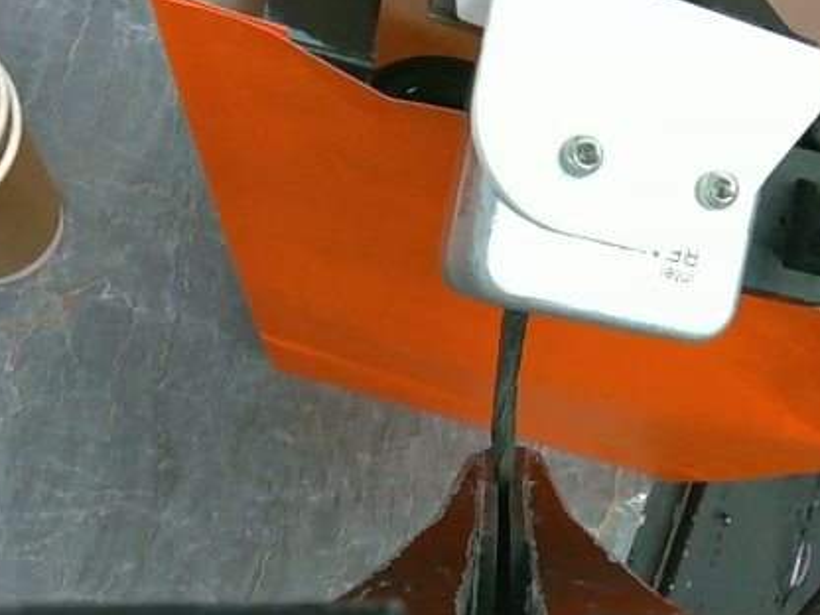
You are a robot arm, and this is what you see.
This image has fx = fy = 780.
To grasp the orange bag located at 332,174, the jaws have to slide left.
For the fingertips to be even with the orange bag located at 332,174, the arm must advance 0.06 metres.
